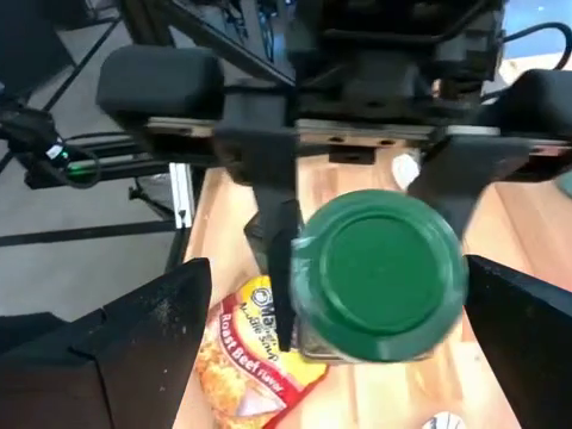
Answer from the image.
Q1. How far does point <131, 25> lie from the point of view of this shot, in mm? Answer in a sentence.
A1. Seen from the camera, point <131, 25> lies at a depth of 419 millimetres.

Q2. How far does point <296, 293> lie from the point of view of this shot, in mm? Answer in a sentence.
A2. Seen from the camera, point <296, 293> lies at a depth of 97 millimetres.

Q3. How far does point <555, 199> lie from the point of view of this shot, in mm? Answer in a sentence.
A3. Seen from the camera, point <555, 199> lies at a depth of 416 millimetres.

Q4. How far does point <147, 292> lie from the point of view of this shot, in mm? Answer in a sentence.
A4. Seen from the camera, point <147, 292> lies at a depth of 84 millimetres.

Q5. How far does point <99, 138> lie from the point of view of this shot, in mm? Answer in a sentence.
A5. Seen from the camera, point <99, 138> lies at a depth of 644 millimetres.

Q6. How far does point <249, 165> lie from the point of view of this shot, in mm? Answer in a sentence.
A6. Seen from the camera, point <249, 165> lies at a depth of 131 millimetres.

